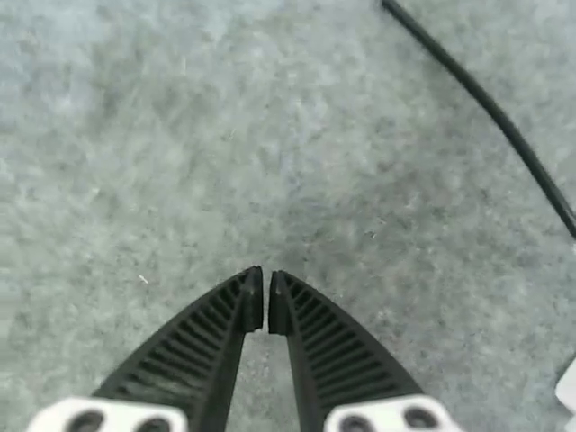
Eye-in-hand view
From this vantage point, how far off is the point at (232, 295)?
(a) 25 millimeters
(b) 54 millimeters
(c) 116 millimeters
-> c
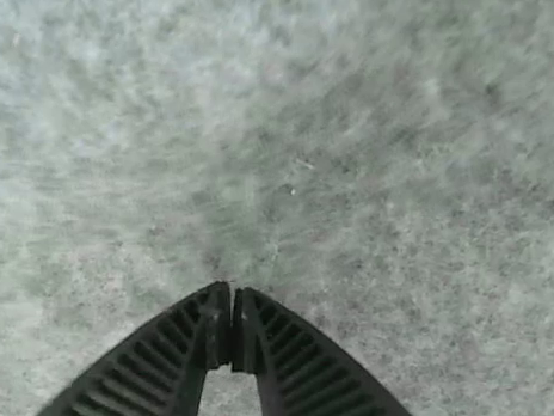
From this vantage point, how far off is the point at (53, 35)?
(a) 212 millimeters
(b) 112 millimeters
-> b
